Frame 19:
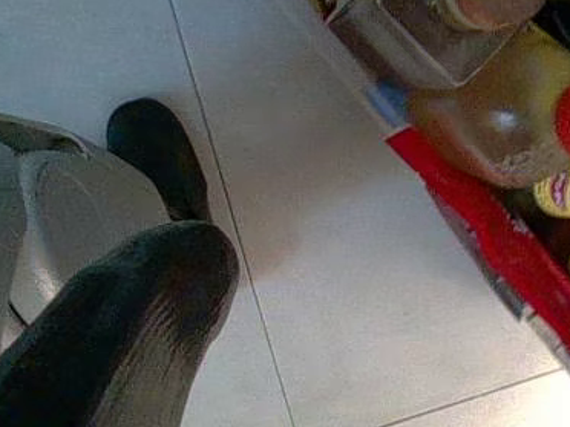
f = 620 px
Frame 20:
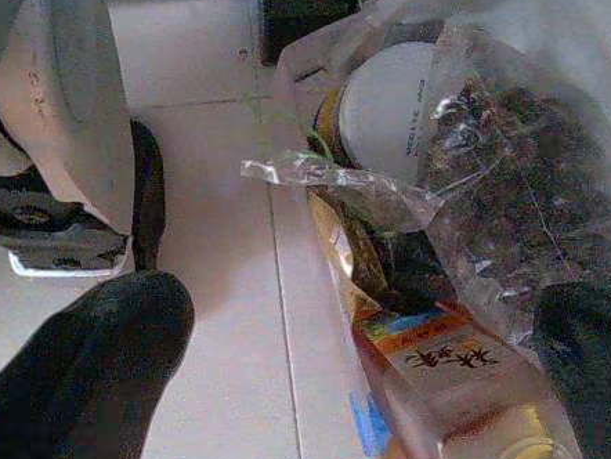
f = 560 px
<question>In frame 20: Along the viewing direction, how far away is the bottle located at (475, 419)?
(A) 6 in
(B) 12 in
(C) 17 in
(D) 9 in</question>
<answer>D</answer>
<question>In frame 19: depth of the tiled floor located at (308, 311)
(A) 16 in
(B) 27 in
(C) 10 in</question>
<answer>B</answer>
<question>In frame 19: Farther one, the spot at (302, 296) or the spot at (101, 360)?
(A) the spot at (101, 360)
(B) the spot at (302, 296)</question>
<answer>B</answer>
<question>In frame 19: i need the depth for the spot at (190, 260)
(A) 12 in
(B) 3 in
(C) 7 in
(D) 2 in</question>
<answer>B</answer>
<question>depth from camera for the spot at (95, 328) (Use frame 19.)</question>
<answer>3 in</answer>
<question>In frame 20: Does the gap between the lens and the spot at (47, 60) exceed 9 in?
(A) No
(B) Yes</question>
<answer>A</answer>
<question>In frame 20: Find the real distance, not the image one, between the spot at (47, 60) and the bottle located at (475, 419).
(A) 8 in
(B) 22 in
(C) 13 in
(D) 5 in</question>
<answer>A</answer>
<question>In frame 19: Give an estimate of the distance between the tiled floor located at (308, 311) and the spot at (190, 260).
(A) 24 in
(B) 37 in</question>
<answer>A</answer>
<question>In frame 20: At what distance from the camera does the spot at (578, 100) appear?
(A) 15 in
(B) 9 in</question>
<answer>B</answer>
